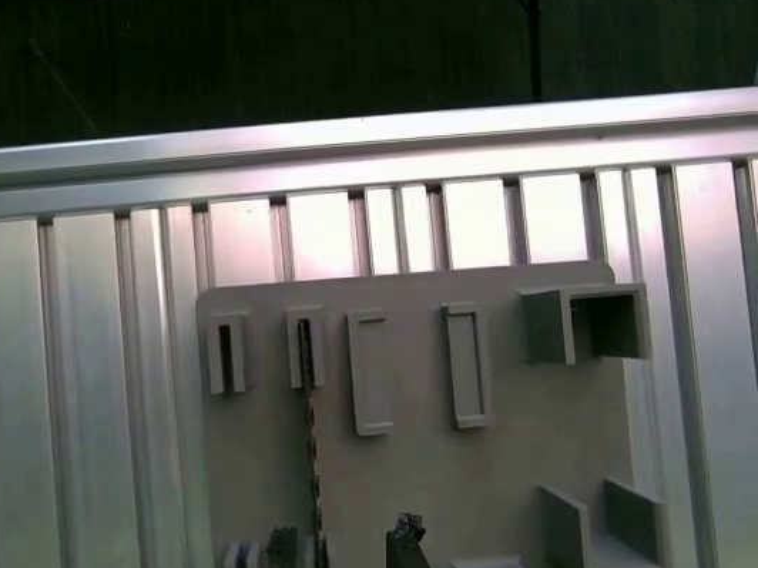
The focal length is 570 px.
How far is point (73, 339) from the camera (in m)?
0.281
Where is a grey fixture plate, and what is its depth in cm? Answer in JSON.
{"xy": [556, 432], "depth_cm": 27.6}
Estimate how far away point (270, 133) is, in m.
0.285
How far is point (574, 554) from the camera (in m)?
0.243
